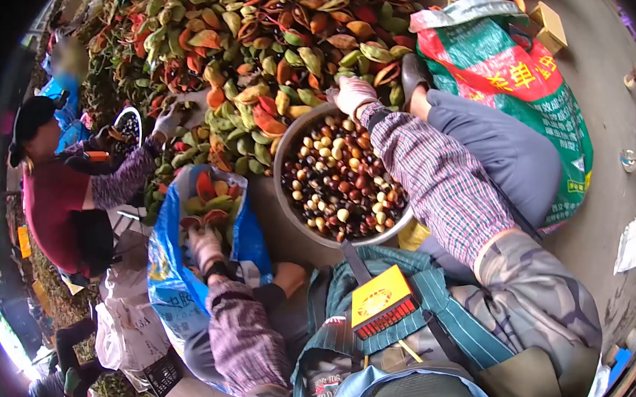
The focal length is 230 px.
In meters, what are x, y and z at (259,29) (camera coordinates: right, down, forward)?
(-0.161, -0.450, 0.483)

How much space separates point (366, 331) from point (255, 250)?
374 mm

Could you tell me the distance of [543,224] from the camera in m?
0.373

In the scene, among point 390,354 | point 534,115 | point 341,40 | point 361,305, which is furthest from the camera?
point 341,40

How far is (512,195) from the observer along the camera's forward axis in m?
0.240

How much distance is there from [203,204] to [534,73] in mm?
858

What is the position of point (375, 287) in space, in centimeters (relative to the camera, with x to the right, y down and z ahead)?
(8.2, 12.8, 30.9)

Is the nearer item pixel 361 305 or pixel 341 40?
pixel 361 305

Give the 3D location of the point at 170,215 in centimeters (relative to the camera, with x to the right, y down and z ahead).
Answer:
(-36.9, 3.6, 49.7)

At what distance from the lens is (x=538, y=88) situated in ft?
0.874

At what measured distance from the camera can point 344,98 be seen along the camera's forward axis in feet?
1.403

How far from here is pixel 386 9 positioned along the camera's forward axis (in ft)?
1.590

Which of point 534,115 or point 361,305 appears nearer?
point 361,305

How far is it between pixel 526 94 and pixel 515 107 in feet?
0.260

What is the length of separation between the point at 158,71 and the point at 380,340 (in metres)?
0.963

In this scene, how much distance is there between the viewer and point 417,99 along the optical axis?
48.8 cm

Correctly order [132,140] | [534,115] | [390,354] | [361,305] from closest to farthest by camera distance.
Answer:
[390,354] → [361,305] → [534,115] → [132,140]

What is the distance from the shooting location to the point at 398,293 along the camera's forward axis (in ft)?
0.845

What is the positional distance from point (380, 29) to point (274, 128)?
0.419 m

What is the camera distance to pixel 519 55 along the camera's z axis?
26.4 cm

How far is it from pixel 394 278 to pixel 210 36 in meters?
0.701

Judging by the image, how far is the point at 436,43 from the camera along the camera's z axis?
1.293 ft
